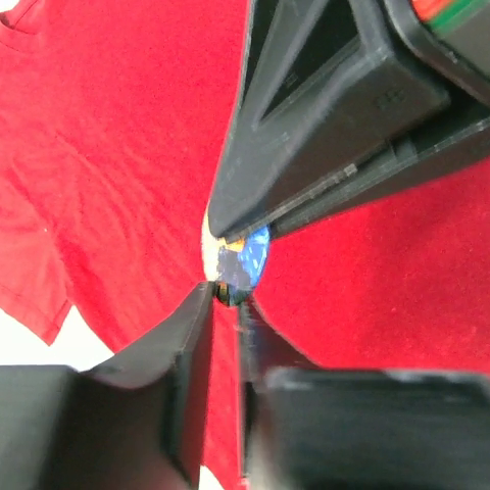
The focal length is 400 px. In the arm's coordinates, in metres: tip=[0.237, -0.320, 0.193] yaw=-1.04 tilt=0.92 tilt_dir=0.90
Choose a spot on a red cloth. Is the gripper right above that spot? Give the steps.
Red cloth: pixel (443, 275)
Spot straight below the gripper: (334, 262)
Error right in the image ~ 0.076 m
Error up in the image ~ -0.005 m
Image right, in the arm's axes = (cos(yaw), sin(yaw)) = (cos(-1.04), sin(-1.04)) = (0.506, -0.862)
Image up, in the arm's axes = (-sin(yaw), cos(yaw)) = (0.862, 0.506)
Move = error right * image right + error up * image up = 0.076 * (0.506, -0.862) + (-0.005) * (0.862, 0.506) = (0.034, -0.068) m
Target = tip + move = (0.237, -0.320) + (0.034, -0.068) = (0.271, -0.388) m
Length of the move = sqrt(0.034**2 + (-0.068)**2) = 0.076 m
Lined up (within 0.02 m)? 0.076 >= 0.02, so no
